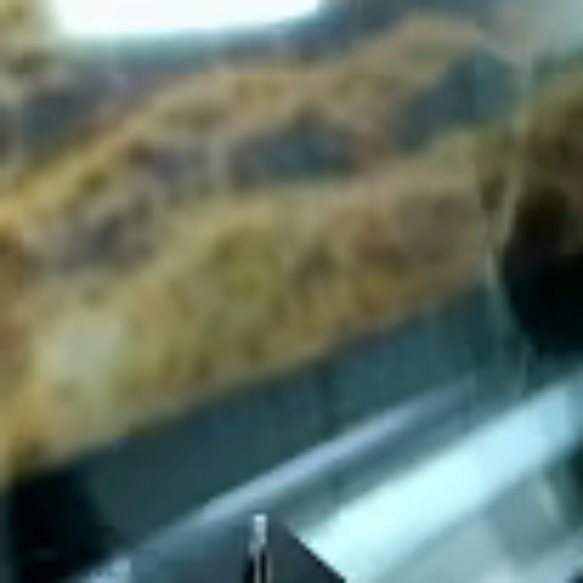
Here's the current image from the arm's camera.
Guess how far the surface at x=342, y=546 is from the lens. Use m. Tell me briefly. From the viewpoint of this photo, the surface at x=342, y=546 is 0.594m away.
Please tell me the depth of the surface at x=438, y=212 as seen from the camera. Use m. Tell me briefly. The surface at x=438, y=212 is at a depth of 0.689m.
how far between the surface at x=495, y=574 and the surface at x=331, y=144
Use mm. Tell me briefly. Straight-line distance, the surface at x=495, y=574 to the surface at x=331, y=144: 250mm.
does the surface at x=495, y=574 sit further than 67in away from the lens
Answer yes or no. No.
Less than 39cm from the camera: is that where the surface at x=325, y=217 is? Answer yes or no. No.
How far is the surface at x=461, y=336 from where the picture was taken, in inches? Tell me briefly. From the lens, the surface at x=461, y=336 is about 27.8in away.
